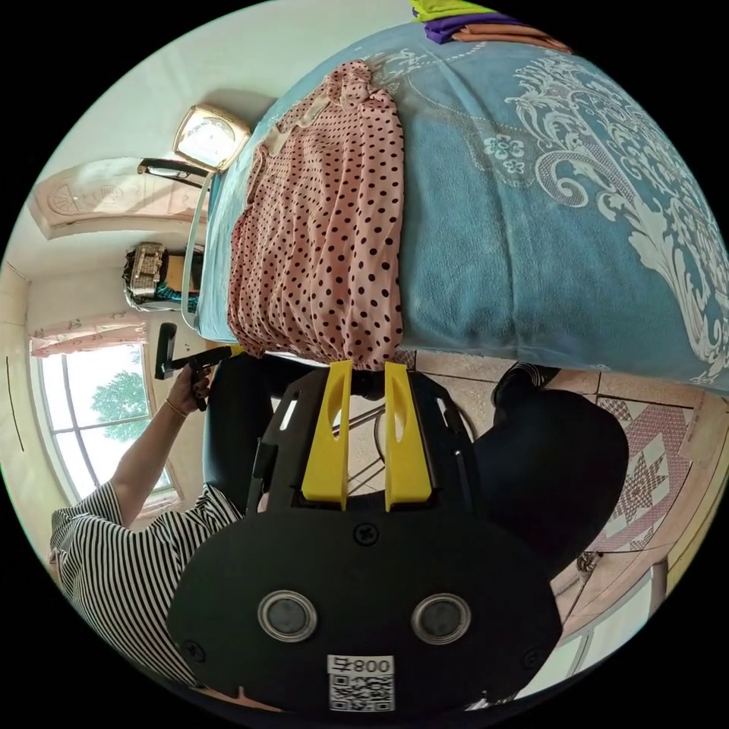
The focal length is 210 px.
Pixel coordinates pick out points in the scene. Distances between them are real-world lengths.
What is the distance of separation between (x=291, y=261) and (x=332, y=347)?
17.2 cm

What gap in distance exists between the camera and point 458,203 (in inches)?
6.30

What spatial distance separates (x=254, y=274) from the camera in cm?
44.5

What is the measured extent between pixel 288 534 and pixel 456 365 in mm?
849

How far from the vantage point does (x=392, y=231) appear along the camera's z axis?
0.654 ft

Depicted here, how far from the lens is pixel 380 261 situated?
210 mm

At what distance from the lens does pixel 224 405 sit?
46.4cm

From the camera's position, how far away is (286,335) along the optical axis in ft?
1.213

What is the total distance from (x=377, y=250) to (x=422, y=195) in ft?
0.274

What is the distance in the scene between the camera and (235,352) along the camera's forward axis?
0.559 m

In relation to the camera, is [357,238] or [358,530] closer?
[358,530]

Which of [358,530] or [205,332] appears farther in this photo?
[205,332]

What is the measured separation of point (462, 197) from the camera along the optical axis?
0.510 feet

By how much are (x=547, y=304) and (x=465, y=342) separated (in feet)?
0.328

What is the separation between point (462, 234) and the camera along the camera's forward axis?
16.3 cm

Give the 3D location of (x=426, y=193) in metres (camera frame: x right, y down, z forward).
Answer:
(0.064, -0.192, 0.177)

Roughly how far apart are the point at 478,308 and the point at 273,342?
44.0 centimetres

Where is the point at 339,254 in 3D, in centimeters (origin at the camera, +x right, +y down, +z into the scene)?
(-3.5, -14.3, 23.9)

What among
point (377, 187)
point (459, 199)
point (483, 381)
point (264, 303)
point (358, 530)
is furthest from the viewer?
point (483, 381)

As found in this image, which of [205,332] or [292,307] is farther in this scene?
[205,332]

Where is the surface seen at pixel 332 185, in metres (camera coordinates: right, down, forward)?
(-0.055, -0.293, 0.258)

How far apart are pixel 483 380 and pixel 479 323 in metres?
0.662

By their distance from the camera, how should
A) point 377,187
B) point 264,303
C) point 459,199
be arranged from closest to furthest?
point 459,199 → point 377,187 → point 264,303
